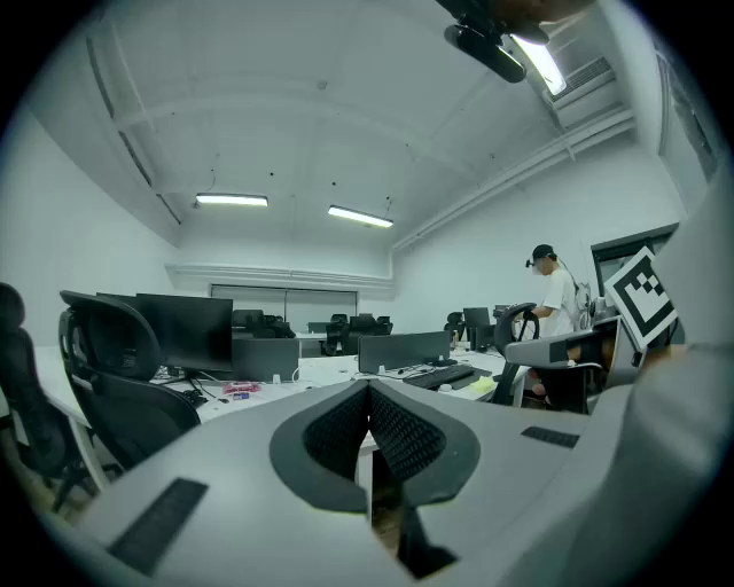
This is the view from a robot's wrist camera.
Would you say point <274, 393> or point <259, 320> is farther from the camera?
Point <259, 320>.
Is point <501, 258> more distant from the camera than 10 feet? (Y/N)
N.
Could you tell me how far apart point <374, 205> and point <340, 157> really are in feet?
4.2 feet.
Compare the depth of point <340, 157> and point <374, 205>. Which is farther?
Point <374, 205>.
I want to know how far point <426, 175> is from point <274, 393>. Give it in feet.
11.3 feet.
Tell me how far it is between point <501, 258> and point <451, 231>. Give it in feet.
3.9 feet.
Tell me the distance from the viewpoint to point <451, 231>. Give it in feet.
9.8 feet.
